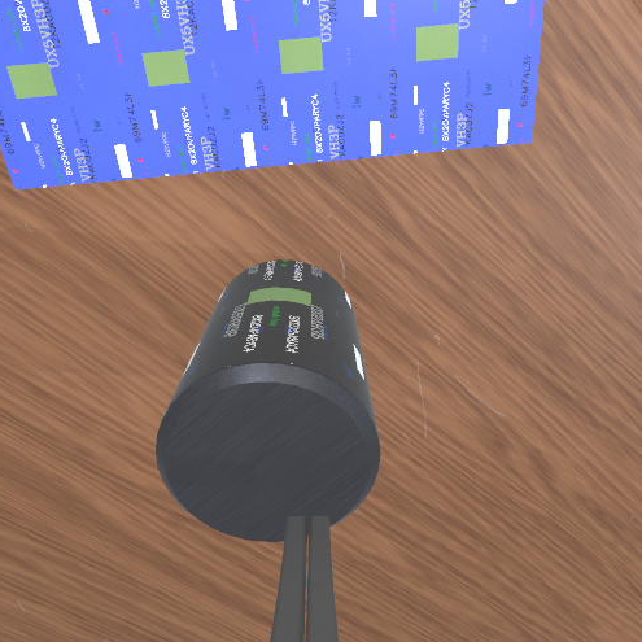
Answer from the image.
**What is the distance between the spot at x=313, y=47 and the can near x=273, y=407, measured point to point, in centimetres?**
That's roughly 14.3 centimetres.

**Looking at this photo, what's the depth of the can near x=273, y=407, in centimetres?**
Roughly 14.6 centimetres.

**Find which of the spot at x=366, y=527 and the book near x=248, y=56 lies farther from the camera.**
The spot at x=366, y=527, by depth.

**Can you tell me whether the spot at x=132, y=409 or the spot at x=313, y=47 is closer to the camera?**
Pretty sure it's the spot at x=313, y=47.

**From where this photo was taken, how far away is the spot at x=145, y=31, in centimetres?**
The camera is 18.6 centimetres from the spot at x=145, y=31.

**Distance between the book near x=248, y=56 and the spot at x=44, y=161 please
(in centimetres)**
Straight line: 9.9 centimetres.

**the camera and the spot at x=371, y=326 less than 50 centimetres apart?**
Yes

